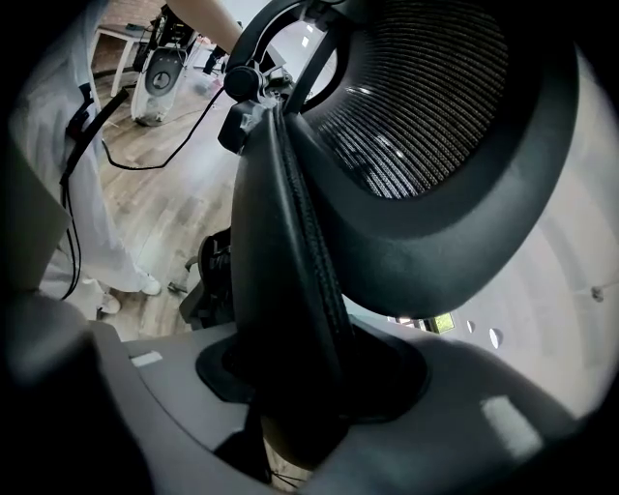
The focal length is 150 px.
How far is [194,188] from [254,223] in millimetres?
1391

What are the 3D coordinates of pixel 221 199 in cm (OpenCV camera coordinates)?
(-81.0, -41.0, 116.5)

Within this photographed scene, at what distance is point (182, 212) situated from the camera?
2.773ft

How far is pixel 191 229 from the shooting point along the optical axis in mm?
863

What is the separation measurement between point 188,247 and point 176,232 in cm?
13.5

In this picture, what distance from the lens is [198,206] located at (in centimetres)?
96.8

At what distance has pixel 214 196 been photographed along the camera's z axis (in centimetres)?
111.8

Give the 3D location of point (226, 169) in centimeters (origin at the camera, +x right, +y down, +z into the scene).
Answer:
(-92.2, -82.9, 136.8)

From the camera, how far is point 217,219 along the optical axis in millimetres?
1062

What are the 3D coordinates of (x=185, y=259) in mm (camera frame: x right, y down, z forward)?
(-808, 94, 766)

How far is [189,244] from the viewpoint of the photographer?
2.673 feet

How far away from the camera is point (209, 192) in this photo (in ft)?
3.590

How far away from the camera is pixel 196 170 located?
42.05 inches

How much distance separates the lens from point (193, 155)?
109.9cm
